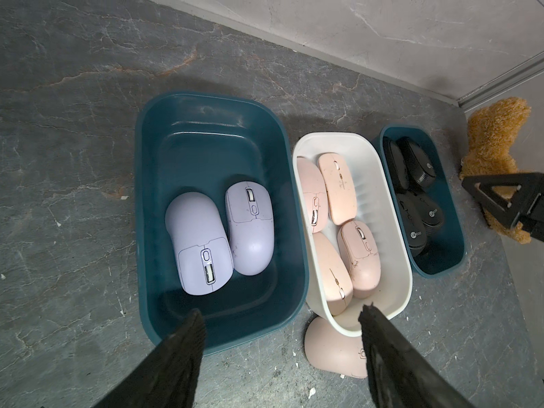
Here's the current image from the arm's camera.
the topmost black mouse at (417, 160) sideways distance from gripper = 24 cm right
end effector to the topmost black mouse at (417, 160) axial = 33 cm
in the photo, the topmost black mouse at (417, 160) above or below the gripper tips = above
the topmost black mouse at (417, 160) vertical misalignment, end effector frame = 4 cm down
